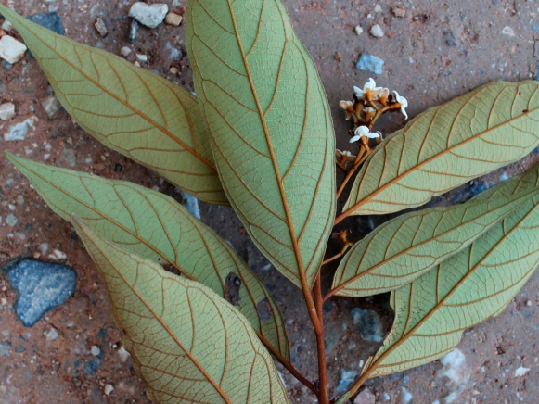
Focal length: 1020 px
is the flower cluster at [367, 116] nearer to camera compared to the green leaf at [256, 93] No
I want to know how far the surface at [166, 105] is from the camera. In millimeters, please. 232
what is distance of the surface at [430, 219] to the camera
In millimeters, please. 235
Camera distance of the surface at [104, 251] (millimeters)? 192
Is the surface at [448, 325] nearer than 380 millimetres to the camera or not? Yes
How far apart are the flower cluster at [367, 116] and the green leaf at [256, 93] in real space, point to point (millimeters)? 43
